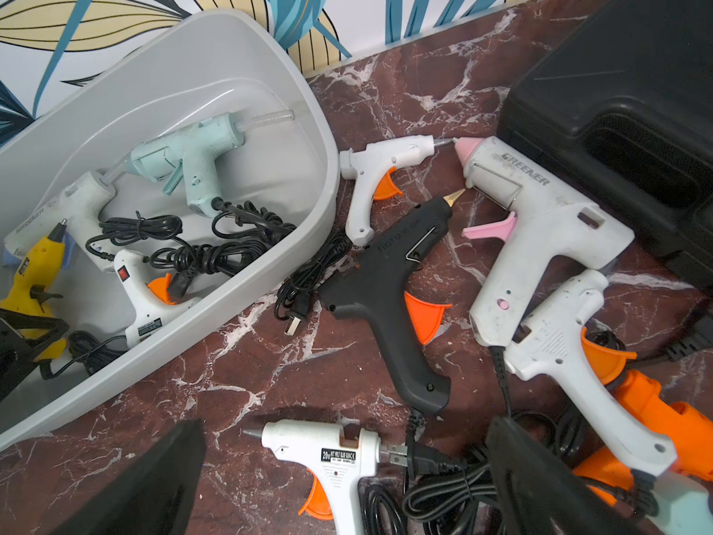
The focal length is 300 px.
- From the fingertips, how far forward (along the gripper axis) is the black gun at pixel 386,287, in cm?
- Approximately 17.0 cm.
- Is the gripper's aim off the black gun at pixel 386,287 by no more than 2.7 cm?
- No.
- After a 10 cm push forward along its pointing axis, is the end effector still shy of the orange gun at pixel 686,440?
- No.
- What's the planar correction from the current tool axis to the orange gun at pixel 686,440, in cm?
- Right by 23.2 cm; down by 10.3 cm.
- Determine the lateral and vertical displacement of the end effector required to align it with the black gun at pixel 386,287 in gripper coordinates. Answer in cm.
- Right by 3.7 cm; down by 5.0 cm.
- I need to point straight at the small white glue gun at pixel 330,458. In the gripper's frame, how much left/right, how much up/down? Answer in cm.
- Left by 1.2 cm; down by 16.1 cm.
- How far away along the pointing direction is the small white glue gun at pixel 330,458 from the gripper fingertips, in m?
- Approximately 0.095 m.
